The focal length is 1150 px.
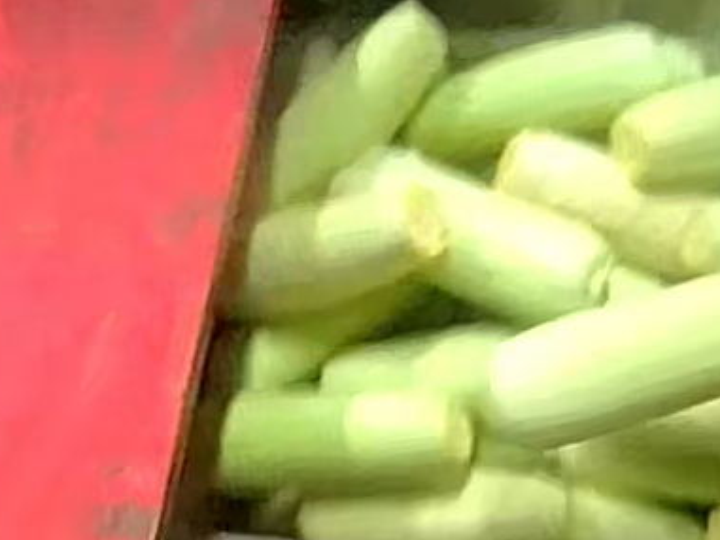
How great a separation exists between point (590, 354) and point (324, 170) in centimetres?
29.5

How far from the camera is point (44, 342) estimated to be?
0.677 m

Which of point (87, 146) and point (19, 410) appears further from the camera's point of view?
point (87, 146)

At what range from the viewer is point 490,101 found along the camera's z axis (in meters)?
0.817

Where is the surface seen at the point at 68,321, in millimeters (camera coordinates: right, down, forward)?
(-164, 30, 678)

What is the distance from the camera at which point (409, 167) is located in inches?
31.33

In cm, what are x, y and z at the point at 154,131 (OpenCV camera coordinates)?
(-12.3, -8.3, 72.2)

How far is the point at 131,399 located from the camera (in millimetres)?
643

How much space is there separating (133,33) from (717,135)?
38.7 cm

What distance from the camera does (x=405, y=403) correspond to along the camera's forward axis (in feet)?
2.448

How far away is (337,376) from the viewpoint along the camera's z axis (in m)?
0.793

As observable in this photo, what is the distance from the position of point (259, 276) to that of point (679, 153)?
0.957 feet

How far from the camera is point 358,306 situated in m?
0.777

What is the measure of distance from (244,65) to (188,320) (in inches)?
6.84

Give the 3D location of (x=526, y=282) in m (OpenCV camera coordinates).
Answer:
(0.109, 0.008, 0.748)

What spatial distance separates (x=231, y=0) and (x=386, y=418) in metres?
0.284

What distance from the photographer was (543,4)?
981 millimetres

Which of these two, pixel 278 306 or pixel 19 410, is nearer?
pixel 19 410

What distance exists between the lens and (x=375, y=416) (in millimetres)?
737

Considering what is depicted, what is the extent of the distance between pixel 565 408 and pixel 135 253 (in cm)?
26.9

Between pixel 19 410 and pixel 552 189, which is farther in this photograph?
pixel 552 189
